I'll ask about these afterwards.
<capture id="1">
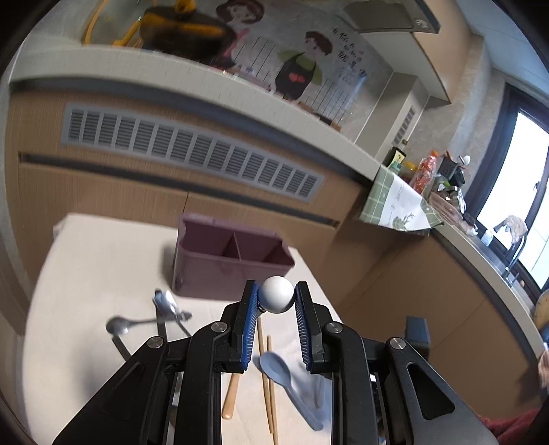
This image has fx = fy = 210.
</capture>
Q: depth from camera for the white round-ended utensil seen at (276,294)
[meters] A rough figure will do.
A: 0.11 m.
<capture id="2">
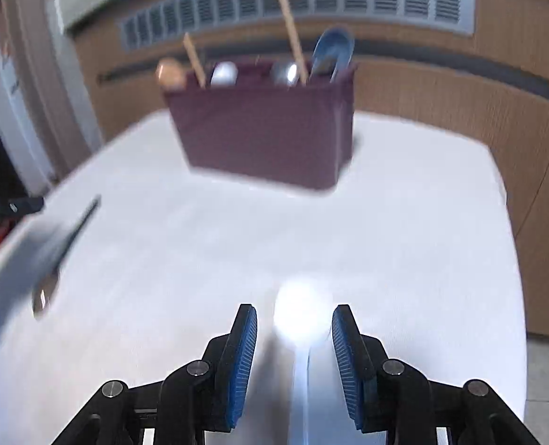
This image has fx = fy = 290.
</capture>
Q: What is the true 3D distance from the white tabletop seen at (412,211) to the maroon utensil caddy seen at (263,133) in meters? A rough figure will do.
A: Around 0.14 m, point to point.
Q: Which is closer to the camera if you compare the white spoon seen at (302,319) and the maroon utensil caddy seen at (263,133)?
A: The white spoon sits closer.
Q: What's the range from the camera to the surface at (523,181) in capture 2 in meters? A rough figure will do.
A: Depth: 0.30 m.
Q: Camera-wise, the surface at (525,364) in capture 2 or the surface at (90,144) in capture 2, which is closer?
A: The closer one is the surface at (525,364) in capture 2.
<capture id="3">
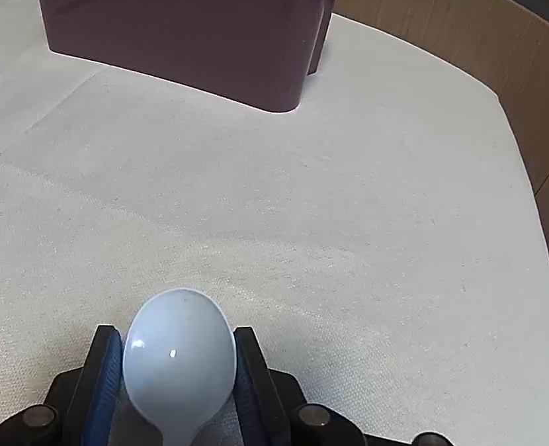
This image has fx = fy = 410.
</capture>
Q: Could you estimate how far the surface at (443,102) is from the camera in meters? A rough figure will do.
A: Its depth is about 0.28 m.
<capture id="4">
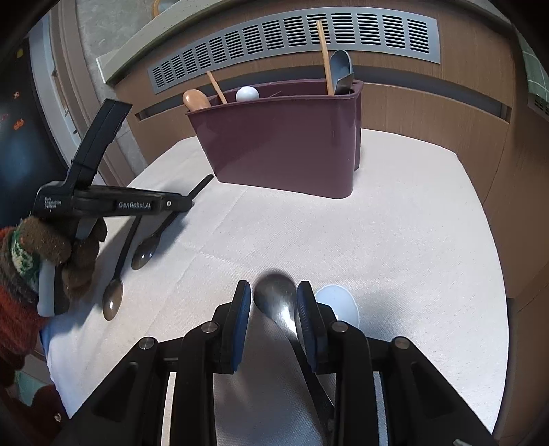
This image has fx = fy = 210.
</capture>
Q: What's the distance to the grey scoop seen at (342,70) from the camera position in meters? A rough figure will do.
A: Somewhere near 0.15 m.
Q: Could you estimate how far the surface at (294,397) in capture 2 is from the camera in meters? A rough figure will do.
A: Estimated at 0.13 m.
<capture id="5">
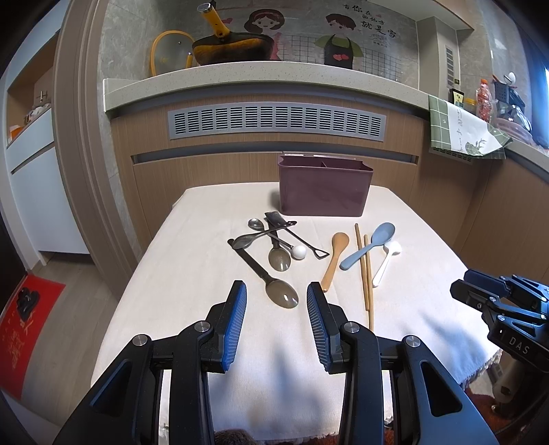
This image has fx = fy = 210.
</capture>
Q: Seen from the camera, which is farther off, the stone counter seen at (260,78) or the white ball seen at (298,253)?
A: The farther one is the stone counter.
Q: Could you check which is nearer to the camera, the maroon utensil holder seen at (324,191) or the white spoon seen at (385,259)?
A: The white spoon, I think.
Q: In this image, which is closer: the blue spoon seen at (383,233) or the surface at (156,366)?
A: Looks like the surface at (156,366).
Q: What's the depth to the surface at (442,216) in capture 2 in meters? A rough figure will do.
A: Depth: 0.22 m.
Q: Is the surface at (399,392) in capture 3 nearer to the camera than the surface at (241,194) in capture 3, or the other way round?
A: The surface at (399,392) in capture 3, by the look of it.
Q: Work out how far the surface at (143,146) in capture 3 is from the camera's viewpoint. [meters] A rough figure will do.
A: 0.18 m or so.
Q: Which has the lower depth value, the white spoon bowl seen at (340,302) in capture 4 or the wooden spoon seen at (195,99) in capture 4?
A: The white spoon bowl sits closer.
